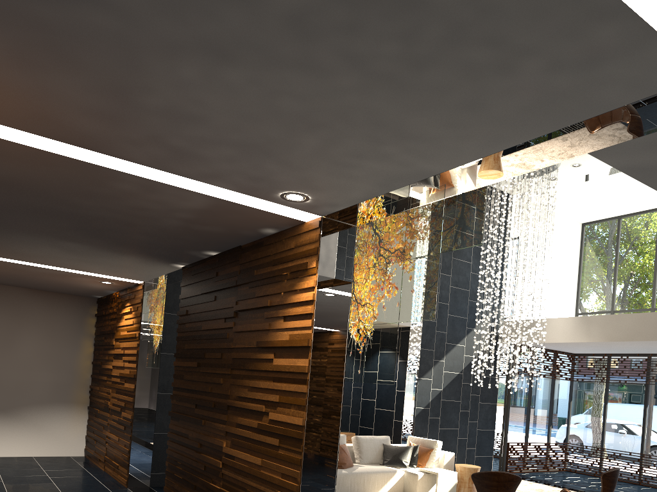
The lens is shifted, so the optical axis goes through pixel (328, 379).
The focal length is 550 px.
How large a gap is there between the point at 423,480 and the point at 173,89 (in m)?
6.70

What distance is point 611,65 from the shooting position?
192 cm

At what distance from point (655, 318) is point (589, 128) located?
8.43 metres

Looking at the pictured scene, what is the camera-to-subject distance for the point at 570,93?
211cm

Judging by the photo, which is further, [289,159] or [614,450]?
[614,450]

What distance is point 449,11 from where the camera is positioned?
1.71m

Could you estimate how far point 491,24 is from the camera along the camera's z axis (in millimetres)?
1753

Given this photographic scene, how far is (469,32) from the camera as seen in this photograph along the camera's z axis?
1.80 m

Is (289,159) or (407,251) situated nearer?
(289,159)

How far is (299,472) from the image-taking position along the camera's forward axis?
3888mm

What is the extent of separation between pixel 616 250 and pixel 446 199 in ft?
31.9

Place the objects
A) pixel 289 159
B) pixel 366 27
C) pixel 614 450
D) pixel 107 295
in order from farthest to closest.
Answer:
pixel 614 450
pixel 107 295
pixel 289 159
pixel 366 27

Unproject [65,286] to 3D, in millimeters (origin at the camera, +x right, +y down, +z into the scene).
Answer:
(-4091, -1432, 8594)

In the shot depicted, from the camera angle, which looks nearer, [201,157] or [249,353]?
[201,157]

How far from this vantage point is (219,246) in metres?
5.07

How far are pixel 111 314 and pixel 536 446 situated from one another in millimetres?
9211

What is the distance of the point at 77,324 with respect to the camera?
9619 millimetres

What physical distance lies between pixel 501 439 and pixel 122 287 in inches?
320

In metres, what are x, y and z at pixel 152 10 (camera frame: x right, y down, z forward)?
(-0.58, -1.21, 1.82)

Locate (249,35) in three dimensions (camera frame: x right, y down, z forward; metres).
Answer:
(-0.27, -1.19, 1.91)

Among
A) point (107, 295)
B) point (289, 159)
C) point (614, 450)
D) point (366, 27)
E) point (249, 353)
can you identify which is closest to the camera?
point (366, 27)

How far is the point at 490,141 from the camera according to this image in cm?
256

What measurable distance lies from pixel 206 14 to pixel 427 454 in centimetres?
748
